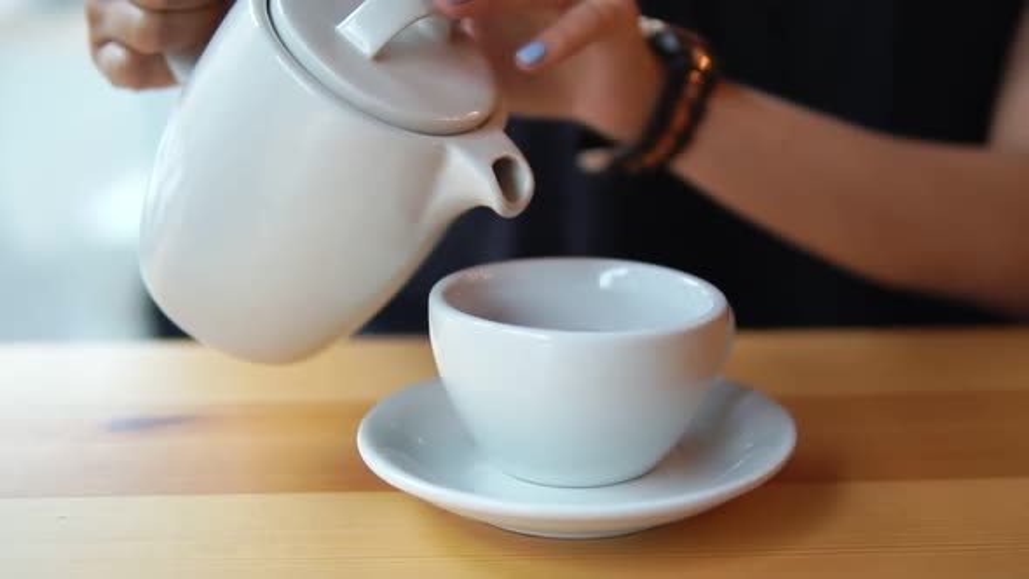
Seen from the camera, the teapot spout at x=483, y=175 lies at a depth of 17.9 inches.
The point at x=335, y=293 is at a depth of 18.6 inches.
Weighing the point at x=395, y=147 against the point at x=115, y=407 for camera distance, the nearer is the point at x=395, y=147.
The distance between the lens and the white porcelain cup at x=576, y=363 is 17.6 inches.
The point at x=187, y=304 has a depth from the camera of 18.9 inches.
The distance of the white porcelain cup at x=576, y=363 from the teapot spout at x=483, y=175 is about 2.5 inches.
